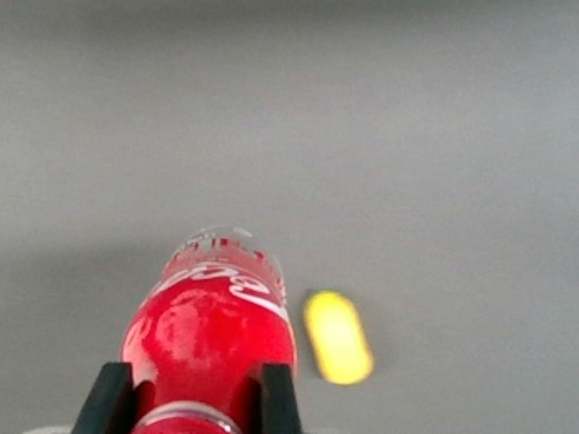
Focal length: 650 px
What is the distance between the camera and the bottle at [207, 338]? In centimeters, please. 15.1
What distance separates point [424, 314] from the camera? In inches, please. 24.3
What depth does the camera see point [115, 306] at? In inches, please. 23.3
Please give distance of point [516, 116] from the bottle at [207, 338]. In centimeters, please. 50.3
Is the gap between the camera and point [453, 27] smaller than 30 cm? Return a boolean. False
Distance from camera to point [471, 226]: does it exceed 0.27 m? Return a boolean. True
